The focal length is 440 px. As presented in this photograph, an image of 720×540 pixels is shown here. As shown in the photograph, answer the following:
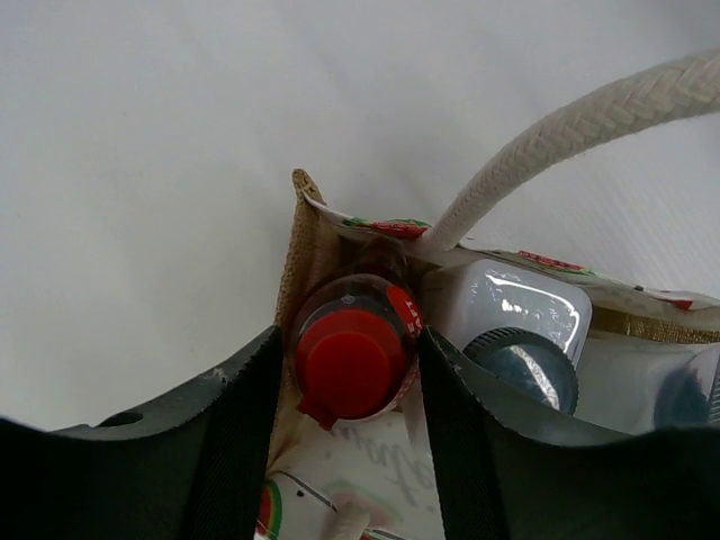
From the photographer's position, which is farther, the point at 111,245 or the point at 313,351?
the point at 111,245

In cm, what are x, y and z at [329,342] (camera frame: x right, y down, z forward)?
(-0.8, 1.7, 11.0)

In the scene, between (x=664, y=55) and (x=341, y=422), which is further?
(x=664, y=55)

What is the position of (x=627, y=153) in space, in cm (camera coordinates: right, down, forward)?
(18.8, -8.4, 30.6)

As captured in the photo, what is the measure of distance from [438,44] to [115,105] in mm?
239

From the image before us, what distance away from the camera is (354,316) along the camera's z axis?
0.114 m

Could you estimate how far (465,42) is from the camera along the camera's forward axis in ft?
1.026

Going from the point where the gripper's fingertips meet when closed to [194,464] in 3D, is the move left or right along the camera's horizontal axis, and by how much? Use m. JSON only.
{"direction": "left", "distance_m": 0.021}

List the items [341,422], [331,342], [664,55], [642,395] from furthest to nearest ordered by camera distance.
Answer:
[664,55] > [341,422] > [642,395] > [331,342]

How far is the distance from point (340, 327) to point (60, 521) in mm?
74

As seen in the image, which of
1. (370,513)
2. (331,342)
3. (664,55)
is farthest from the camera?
(664,55)

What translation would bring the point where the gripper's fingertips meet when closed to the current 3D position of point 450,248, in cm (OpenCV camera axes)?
(3.5, -2.9, 0.4)

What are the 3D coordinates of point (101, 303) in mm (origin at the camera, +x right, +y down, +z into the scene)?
(-187, 21, 316)

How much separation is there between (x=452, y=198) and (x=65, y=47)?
1.006 feet

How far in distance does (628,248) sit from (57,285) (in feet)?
1.338

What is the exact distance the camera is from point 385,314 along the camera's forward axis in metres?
0.121

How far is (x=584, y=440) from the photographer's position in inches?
2.43

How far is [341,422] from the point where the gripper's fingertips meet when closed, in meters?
0.106

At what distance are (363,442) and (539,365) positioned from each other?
0.130 m

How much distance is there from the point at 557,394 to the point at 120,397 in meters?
0.299

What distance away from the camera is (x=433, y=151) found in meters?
0.311

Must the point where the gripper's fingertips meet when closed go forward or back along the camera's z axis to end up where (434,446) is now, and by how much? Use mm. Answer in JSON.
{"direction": "back", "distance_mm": 35}

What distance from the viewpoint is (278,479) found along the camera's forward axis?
0.587ft

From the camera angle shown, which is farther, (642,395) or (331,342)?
(642,395)

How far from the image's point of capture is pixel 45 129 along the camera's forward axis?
0.322 meters

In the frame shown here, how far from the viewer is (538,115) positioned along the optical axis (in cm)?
30.9

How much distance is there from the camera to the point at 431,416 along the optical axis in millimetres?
117
